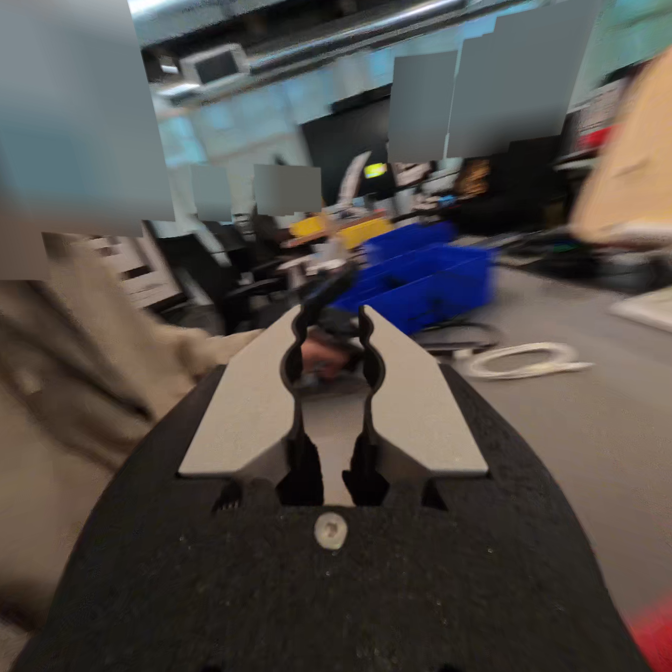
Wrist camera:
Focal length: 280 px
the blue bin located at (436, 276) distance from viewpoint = 0.50 m
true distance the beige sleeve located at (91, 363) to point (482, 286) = 0.60 m
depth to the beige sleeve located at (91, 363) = 0.29 m
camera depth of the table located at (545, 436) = 0.28 m
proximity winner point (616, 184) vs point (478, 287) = Point (616, 184)
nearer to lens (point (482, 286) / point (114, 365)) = Point (114, 365)
